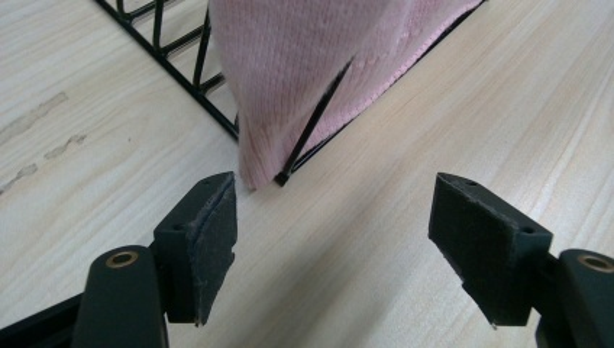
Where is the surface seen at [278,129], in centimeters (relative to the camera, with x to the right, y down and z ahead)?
(-1.0, -1.5, 10.6)

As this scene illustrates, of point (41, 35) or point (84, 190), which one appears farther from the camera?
point (41, 35)

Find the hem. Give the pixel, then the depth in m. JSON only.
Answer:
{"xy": [252, 170], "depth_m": 0.127}

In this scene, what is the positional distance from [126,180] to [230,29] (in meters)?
0.096

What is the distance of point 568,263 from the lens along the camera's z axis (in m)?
0.061

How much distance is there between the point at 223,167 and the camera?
148 millimetres

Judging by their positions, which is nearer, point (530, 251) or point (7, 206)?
point (530, 251)

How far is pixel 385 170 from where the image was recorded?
0.510ft

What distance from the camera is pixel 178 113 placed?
0.514ft

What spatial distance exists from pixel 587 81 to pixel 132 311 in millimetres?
253

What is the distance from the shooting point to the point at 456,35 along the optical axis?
0.194 m

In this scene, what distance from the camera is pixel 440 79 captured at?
18.0 centimetres

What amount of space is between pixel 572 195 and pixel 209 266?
0.180 m

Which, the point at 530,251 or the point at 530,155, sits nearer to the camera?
the point at 530,251

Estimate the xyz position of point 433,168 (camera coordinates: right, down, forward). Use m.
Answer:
(0.064, -0.003, 0.158)

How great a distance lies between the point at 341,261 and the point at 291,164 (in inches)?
1.90

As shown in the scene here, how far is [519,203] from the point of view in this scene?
0.155m

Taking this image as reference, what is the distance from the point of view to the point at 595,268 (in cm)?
6.0
